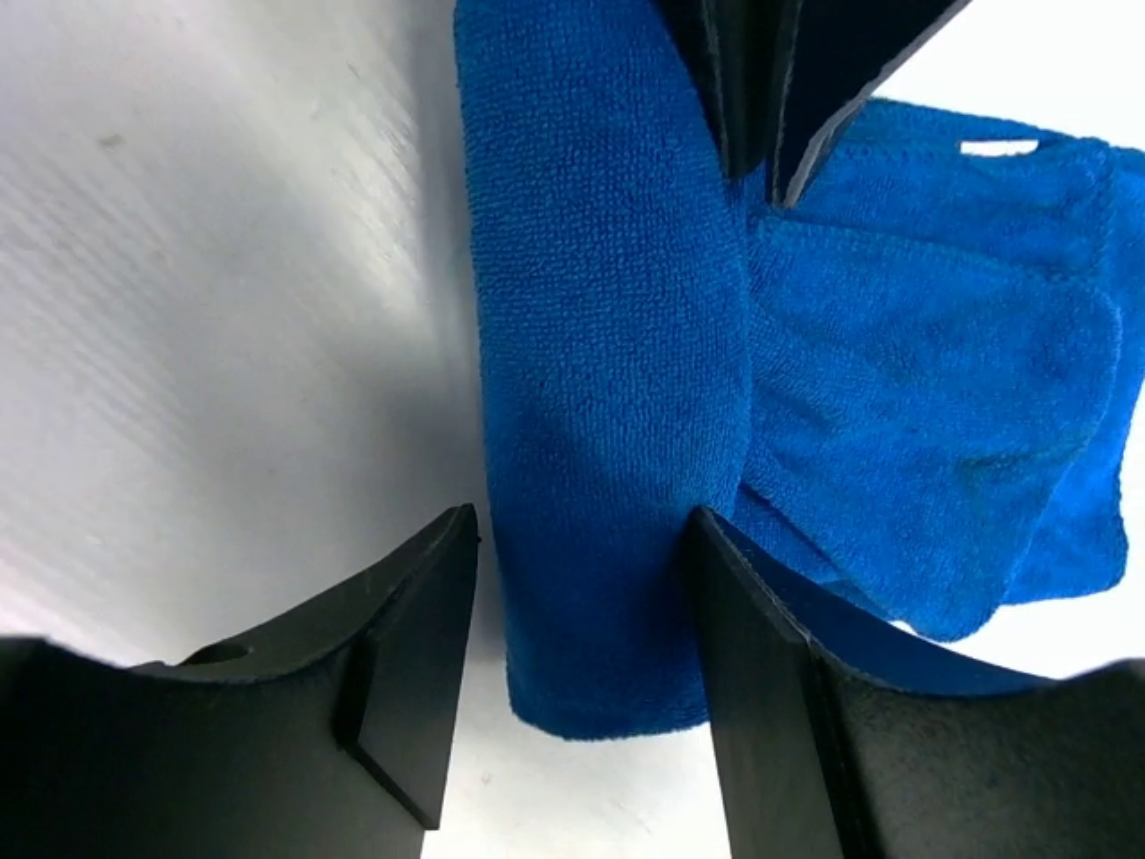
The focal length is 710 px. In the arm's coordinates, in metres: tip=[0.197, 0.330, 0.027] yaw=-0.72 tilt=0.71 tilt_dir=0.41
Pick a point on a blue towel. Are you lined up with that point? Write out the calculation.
Blue towel: at (888, 371)
Going straight down, the gripper lands at: (580, 525)
Gap right in the picture ~ 0.081 m
Gap up in the picture ~ 0.029 m
Picture right, in the arm's axes = (cos(yaw), sin(yaw)) = (cos(-0.72), sin(-0.72)) = (0.752, -0.659)
Picture up, in the arm's axes = (-sin(yaw), cos(yaw)) = (0.659, 0.752)
Move = gap right * picture right + gap up * picture up = 0.081 * (0.752, -0.659) + 0.029 * (0.659, 0.752) = (0.080, -0.032) m
Target = tip + move = (0.197, 0.330) + (0.080, -0.032) = (0.277, 0.298) m
Distance to move = sqrt(0.080**2 + (-0.032)**2) = 0.086 m
Lined up (within 0.02 m)? 0.086 >= 0.02, so no
